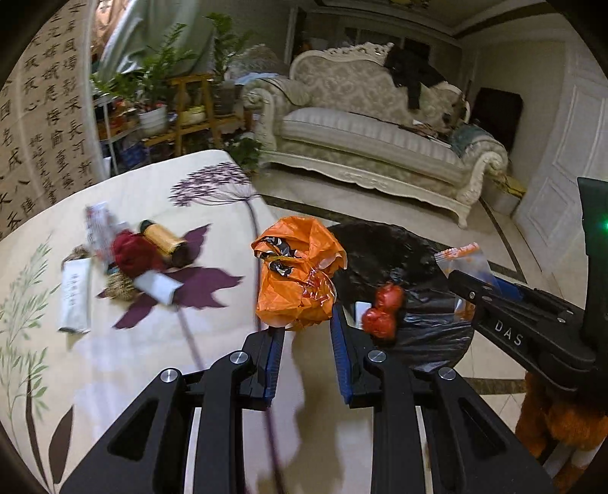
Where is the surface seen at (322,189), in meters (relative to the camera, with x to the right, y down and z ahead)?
(0.108, -0.447, 1.530)

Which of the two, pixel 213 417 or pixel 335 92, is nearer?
pixel 213 417

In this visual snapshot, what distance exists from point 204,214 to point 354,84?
1.955 metres

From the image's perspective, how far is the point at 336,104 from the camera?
1648mm

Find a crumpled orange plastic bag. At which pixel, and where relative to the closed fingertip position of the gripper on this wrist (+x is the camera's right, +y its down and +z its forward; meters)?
(298, 277), offset (-0.003, -0.024, -0.022)

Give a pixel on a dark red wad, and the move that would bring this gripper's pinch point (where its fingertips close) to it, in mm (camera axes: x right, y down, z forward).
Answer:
(131, 253), offset (-133, -36, 10)

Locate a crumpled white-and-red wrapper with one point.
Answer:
(97, 224)

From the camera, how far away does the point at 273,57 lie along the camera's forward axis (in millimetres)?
2751

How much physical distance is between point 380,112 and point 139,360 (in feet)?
6.798

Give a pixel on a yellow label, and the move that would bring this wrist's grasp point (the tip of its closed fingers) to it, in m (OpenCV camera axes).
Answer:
(163, 243), offset (-0.118, -0.044, 0.036)

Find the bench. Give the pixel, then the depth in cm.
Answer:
(125, 361), 11.2 cm

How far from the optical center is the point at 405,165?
1.287 metres

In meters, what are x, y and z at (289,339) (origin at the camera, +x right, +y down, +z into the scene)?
(-0.011, 0.055, 0.145)

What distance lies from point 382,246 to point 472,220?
1.726 m

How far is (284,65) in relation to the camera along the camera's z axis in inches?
119.61

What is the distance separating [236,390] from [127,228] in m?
0.215

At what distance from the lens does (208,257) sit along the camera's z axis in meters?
0.187

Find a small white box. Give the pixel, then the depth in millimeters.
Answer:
(158, 289), 150 millimeters

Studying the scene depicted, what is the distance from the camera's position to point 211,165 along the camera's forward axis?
1.031ft

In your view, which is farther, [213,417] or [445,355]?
[445,355]

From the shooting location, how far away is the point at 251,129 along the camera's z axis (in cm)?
234.6

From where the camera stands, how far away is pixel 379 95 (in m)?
1.526

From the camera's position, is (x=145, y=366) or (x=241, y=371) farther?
(x=145, y=366)
